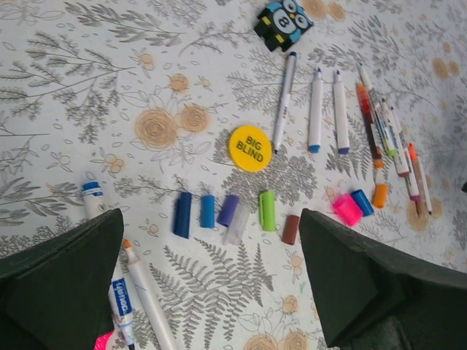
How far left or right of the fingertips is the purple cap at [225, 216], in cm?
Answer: 1.2 centimeters to the right.
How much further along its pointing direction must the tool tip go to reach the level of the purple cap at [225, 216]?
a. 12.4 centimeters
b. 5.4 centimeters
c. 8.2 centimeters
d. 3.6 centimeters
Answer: c
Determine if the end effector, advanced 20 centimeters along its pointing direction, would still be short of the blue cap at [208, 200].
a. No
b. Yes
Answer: a
